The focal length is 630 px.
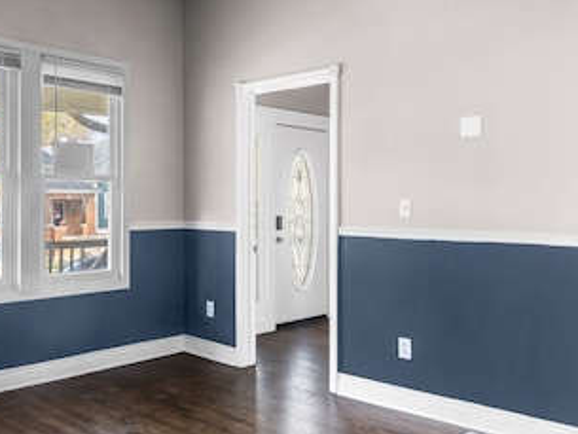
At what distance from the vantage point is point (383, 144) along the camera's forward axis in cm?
407

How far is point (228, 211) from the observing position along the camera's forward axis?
4.99 metres

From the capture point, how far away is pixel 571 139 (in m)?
3.40

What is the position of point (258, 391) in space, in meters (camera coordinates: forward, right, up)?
(4.36, -0.22, -1.16)

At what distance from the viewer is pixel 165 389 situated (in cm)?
433

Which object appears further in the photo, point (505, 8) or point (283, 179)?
point (283, 179)

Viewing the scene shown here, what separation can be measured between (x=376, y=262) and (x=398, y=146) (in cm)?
75

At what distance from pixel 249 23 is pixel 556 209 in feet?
8.41

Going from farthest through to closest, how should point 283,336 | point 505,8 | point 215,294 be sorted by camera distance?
point 283,336, point 215,294, point 505,8

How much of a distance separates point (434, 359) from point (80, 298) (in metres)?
2.49

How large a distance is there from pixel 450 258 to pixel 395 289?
419 millimetres

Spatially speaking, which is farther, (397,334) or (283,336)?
(283,336)

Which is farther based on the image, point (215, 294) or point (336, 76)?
point (215, 294)

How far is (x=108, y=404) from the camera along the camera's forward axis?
3.98 metres

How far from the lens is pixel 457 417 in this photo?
12.6 feet

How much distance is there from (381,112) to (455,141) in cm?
52

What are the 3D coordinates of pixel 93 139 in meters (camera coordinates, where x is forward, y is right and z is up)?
(4.71, -1.52, 0.60)

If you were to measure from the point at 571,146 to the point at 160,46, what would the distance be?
320 centimetres

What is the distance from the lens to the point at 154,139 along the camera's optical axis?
5.08 m

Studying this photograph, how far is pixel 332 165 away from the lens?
14.0 ft

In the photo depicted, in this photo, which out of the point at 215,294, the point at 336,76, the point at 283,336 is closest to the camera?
the point at 336,76

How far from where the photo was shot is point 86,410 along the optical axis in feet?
12.7

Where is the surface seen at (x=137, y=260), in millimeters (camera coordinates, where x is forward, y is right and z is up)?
(4996, -1228, -344)
